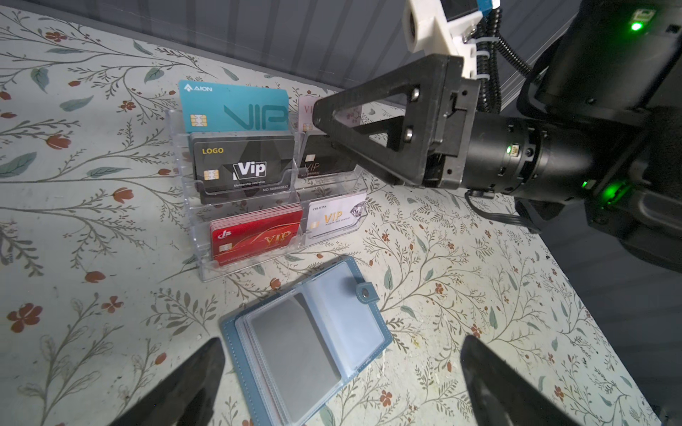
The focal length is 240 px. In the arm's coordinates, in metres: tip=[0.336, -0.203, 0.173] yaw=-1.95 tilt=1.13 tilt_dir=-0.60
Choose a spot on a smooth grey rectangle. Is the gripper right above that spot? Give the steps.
Smooth grey rectangle: pixel (295, 343)
Going straight down, the gripper lands at: (264, 376)
Error right in the image ≈ 0.023 m
Error up in the image ≈ 0.025 m
Image right, in the arm's axes = (cos(yaw), sin(yaw)) = (cos(-1.95), sin(-1.95)) = (-0.370, -0.929)
Image up, in the arm's axes = (-sin(yaw), cos(yaw)) = (0.929, -0.370)
Move = error right × image right + error up × image up = 0.023 × (-0.370, -0.929) + 0.025 × (0.929, -0.370) = (0.015, -0.031) m
New position = tip + move = (0.336, -0.203) + (0.015, -0.031) = (0.351, -0.234) m
Length of the move = √(0.015² + (-0.031)²) = 0.034 m
Lined up (within 0.02 m)? 0.034 ≥ 0.02, so no
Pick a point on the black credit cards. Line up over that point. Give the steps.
Black credit cards: pixel (243, 166)
Going straight down, the gripper lands at: (264, 376)
Error right in the image ≈ -0.058 m
Error up in the image ≈ 0.145 m
Image right, in the arm's axes = (cos(yaw), sin(yaw)) = (cos(-1.95), sin(-1.95)) = (-0.370, -0.929)
Image up, in the arm's axes = (-sin(yaw), cos(yaw)) = (0.929, -0.370)
Move = error right × image right + error up × image up = -0.058 × (-0.370, -0.929) + 0.145 × (0.929, -0.370) = (0.156, 0.000) m
New position = tip + move = (0.336, -0.203) + (0.156, 0.000) = (0.492, -0.203) m
Length of the move = √(0.156² + 0.000²) = 0.156 m
Lined up to begin with (within 0.02 m)? 0.156 ≥ 0.02, so no
